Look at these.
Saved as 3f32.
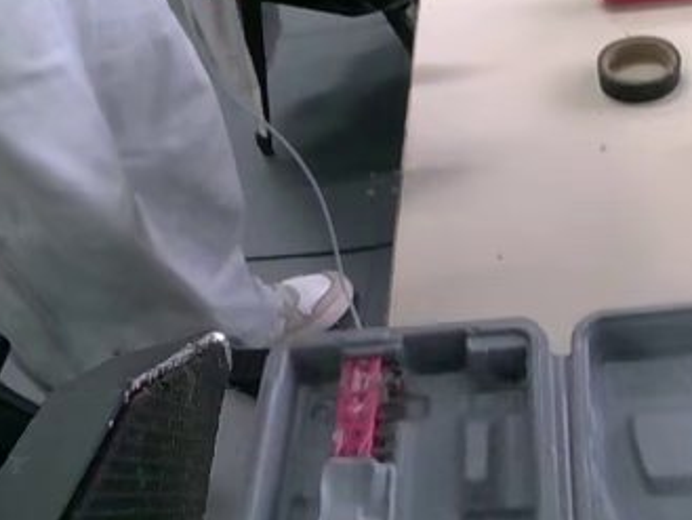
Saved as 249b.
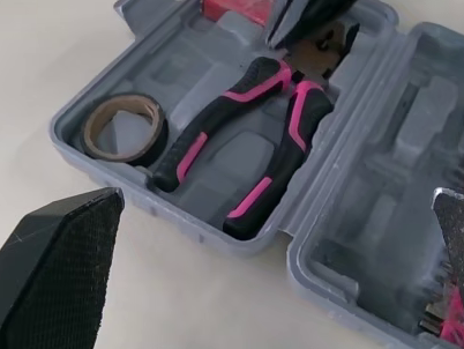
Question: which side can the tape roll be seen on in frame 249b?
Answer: left

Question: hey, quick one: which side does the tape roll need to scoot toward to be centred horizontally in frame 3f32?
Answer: left

